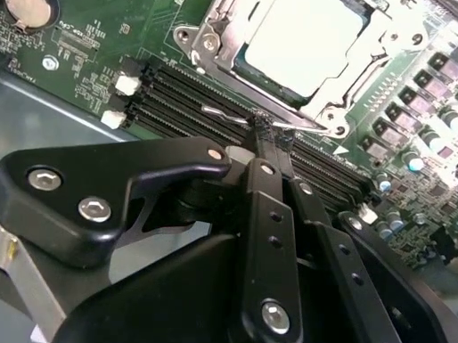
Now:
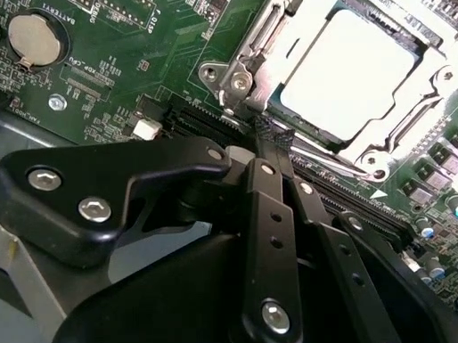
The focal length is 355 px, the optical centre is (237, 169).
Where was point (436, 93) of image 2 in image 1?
[385, 54]
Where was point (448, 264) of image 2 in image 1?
[409, 218]
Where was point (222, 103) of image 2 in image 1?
[194, 63]
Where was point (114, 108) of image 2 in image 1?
[100, 68]
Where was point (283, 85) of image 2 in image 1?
[247, 44]
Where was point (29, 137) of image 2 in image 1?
[26, 94]
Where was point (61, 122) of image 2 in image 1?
[54, 81]
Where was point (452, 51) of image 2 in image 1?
[398, 14]
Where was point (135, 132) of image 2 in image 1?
[118, 86]
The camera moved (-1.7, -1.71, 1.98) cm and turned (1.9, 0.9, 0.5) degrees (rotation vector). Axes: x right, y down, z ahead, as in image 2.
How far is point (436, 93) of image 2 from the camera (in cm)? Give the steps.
In image 1: (385, 54)
Lens distortion: small
Corrected for the turn = (385, 54) rotated by (-1.9, -0.9, -0.5) degrees = (376, 66)
Disparity in x = 376 - 436 = -60 px
Pixels from centre = 376 - 237 = 139 px
Depth = (focal length * move right - pixels from centre * move ahead) / disparity = (355 * (-1.7) - 139 * 1.98) / (-60) = (-603.5 - 275.22) / (-60) = -878.72 / (-60) = 14.6 cm
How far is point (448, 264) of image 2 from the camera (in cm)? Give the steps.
In image 1: (409, 218)
Lens distortion: small
Corrected for the turn = (409, 218) rotated by (-1.9, -0.9, -0.5) degrees = (403, 228)
Disparity in x = 403 - 448 = -45 px
Pixels from centre = 403 - 237 = 166 px
Depth = (focal length * move right - pixels from centre * move ahead) / disparity = (355 * (-1.7) - 166 * 1.98) / (-45) = (-603.5 - 328.68) / (-45) = -932.18 / (-45) = 20.7 cm
